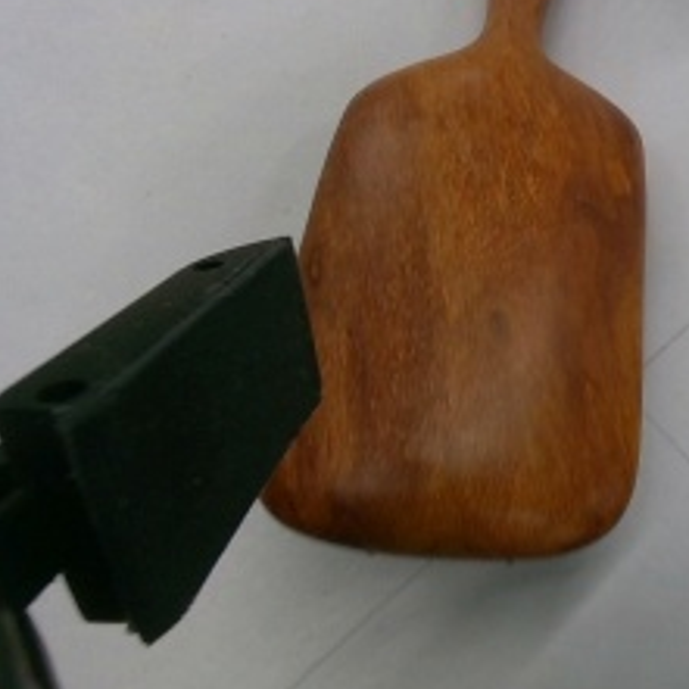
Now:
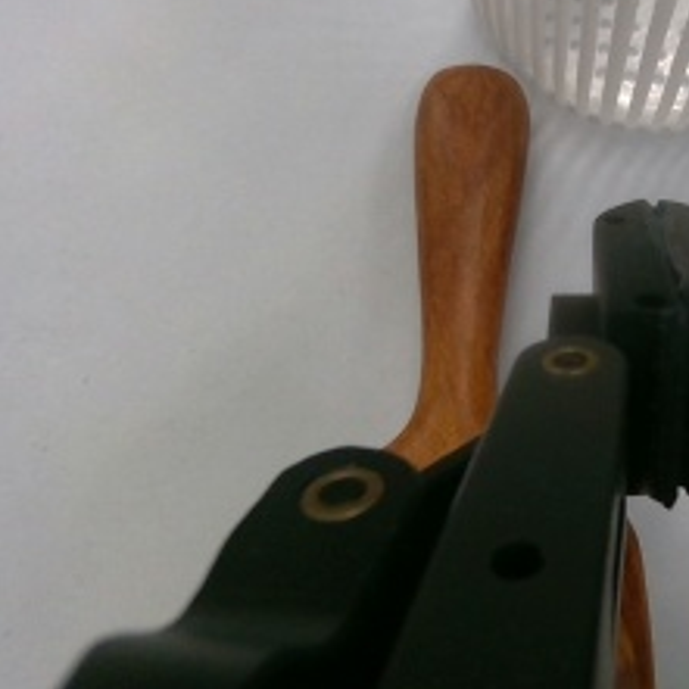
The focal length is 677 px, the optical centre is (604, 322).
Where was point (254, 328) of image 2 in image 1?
[352, 14]
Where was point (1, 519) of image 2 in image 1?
[148, 118]
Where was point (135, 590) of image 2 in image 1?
[241, 179]
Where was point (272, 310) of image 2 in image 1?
[368, 3]
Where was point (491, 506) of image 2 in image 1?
on the gripper
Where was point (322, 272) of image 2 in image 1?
out of view
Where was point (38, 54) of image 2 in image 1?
out of view
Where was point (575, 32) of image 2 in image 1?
out of view
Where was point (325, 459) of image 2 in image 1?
on the gripper
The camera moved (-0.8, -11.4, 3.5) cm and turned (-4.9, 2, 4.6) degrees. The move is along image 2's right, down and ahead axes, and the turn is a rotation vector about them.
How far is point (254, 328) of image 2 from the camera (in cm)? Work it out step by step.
In image 1: (352, 14)
Lens distortion: small
Without the rotation = (352, 14) rotated by (4.9, -2, -4.6) degrees = (285, -40)
Disparity in y = -40 - 328 = -368 px
Pixels from centre = -40 - 322 = -362 px
Depth = (focal length * move down - pixels from centre * move ahead) / disparity = (677 * (-11.4) - (-362) * 3.5) / (-368) = (-7717.8 - (-1267)) / (-368) = -6450.8 / (-368) = 17.5 cm
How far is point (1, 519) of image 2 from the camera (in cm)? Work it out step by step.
In image 1: (148, 118)
Lens distortion: too large to triangulate
Estimated depth ~ 15.9 cm
